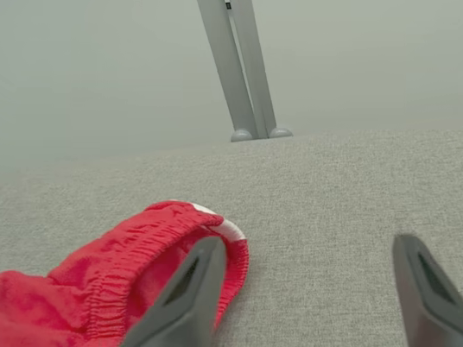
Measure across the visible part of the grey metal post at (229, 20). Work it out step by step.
Actual size ≈ 7.8 cm
Endpoints: (204, 27), (254, 14)
Size in pixels = √((254 - 204)² + (27 - 14)²) = 52 px
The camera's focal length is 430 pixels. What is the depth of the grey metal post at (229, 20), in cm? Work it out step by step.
Distance = focal length · actual size / size in pixels = 430 · 7.8 / 52 = 64.5 cm
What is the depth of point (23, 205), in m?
0.37
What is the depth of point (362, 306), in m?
0.22
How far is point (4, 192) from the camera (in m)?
0.40
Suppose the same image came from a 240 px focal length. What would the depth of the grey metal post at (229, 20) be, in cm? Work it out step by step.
Distance = focal length · actual size / size in pixels = 240 · 7.8 / 52 = 36.0 cm
